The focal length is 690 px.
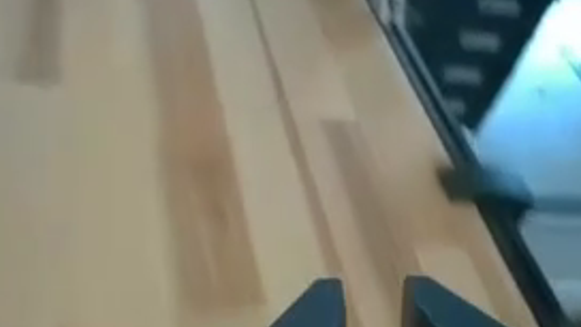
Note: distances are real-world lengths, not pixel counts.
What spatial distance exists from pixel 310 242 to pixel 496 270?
0.343 ft

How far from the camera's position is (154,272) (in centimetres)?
31.2

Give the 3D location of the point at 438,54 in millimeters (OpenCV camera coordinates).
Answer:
(149, -109, 692)

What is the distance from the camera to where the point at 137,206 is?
0.339 metres

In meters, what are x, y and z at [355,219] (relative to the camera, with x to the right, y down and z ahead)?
(0.035, 0.030, 0.370)

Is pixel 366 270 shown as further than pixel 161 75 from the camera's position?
No

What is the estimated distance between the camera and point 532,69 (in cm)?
235.9

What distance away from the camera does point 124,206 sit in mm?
337

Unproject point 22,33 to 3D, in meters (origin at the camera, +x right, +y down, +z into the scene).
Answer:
(-0.157, -0.076, 0.413)

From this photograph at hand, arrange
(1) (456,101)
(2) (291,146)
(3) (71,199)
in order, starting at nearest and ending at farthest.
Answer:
(3) (71,199), (2) (291,146), (1) (456,101)

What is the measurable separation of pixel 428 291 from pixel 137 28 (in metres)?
0.381

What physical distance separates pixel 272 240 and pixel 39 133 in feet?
0.429

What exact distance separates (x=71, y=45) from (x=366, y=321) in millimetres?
238

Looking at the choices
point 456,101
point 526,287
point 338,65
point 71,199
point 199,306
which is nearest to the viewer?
point 199,306

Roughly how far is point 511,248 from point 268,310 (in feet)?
0.503

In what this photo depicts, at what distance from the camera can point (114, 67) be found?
41.1cm

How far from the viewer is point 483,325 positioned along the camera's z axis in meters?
0.084

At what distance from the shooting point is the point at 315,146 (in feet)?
1.337

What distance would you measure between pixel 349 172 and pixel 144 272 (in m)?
0.139

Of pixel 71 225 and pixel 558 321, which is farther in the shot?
pixel 558 321

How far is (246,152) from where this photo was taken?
38.7 centimetres

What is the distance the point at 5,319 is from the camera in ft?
0.910

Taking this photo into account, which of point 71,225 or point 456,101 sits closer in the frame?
point 71,225
